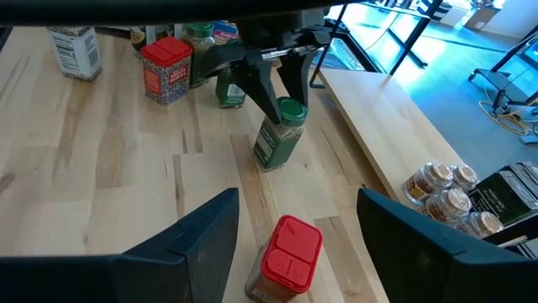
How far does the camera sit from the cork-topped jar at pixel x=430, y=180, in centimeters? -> 35.8 centimeters
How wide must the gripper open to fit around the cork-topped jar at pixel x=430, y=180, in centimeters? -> 3.6 centimeters
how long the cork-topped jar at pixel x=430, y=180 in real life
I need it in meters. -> 0.068 meters
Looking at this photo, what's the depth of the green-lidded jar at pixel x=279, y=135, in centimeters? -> 35.0 centimeters
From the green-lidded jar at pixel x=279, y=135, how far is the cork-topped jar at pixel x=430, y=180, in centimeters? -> 20.9 centimeters
